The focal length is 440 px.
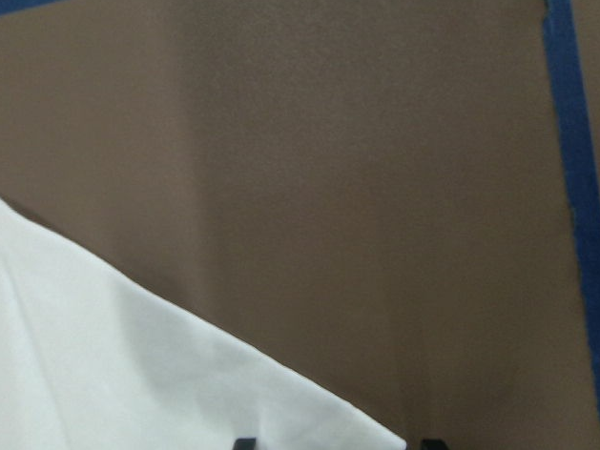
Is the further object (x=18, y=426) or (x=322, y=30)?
(x=18, y=426)

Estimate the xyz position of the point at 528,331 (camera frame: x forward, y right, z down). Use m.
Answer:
(0.148, 0.077, 0.036)

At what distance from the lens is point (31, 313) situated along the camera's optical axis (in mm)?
163

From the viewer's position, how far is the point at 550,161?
143mm

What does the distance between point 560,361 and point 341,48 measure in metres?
0.128

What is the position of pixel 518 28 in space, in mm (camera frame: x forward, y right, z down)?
(141, 70, -63)

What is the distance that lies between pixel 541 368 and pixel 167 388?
13.1 centimetres

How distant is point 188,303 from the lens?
0.521ft

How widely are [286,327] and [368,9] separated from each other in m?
0.111

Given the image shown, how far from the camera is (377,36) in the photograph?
5.72 inches

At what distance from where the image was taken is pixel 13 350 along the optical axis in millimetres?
165

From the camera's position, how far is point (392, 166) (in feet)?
0.486

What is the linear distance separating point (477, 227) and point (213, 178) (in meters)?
0.091

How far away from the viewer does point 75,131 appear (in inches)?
6.21

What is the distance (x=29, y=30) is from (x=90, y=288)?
0.095 meters

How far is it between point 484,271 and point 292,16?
107 millimetres

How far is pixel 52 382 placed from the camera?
16.4cm

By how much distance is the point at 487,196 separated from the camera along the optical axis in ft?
0.479

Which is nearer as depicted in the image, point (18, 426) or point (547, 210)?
point (547, 210)

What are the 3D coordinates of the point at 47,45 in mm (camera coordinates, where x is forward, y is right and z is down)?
(156, -90, -64)
